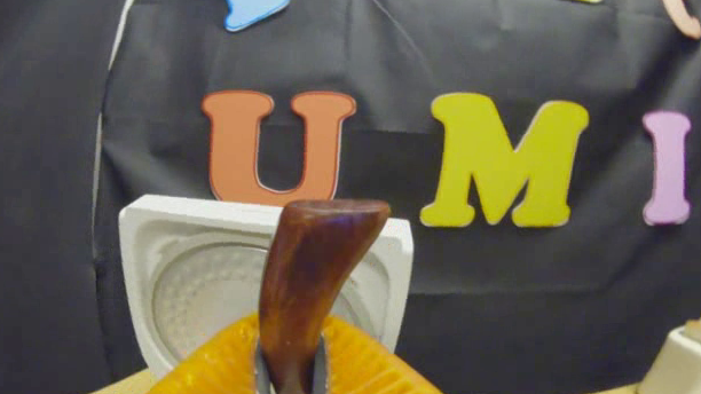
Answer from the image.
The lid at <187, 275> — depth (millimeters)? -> 258 millimeters
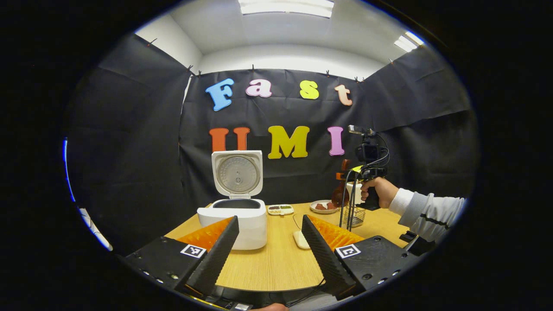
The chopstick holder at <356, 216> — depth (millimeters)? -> 484 millimeters
